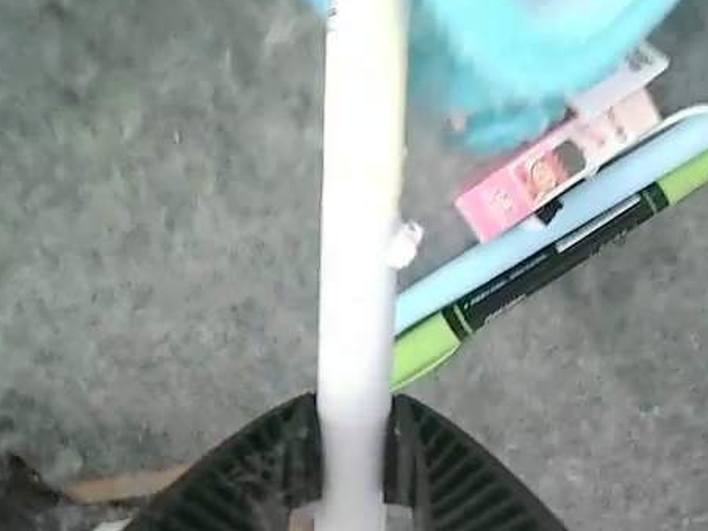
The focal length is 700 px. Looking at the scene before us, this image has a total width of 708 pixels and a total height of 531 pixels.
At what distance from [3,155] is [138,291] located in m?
0.054

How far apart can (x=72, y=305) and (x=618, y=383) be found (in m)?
0.178

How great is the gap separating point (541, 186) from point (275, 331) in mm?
95

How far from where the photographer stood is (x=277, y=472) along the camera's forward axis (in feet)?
0.351

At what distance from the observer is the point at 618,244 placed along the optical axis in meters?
0.214

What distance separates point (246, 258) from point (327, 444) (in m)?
0.107

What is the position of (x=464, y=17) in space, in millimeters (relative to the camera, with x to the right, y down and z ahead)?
(17, -37, 108)

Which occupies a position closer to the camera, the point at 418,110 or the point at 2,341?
the point at 418,110

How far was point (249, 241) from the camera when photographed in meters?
0.220

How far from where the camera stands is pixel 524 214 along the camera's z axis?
0.198 metres

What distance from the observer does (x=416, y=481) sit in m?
0.110

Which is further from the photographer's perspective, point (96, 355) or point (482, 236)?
point (96, 355)

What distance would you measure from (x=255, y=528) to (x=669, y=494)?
7.74 inches

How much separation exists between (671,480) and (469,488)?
0.556 feet

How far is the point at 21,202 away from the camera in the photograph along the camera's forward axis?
22.1 cm

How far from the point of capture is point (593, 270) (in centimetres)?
21.6

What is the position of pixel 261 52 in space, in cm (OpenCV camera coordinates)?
(-2.5, -5.9, 20.3)

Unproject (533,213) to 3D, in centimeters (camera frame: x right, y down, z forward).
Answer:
(5.3, -1.5, 20.4)

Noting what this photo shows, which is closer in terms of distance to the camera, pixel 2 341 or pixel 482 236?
pixel 482 236

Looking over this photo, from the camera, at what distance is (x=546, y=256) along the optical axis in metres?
0.210

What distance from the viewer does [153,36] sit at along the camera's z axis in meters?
0.203
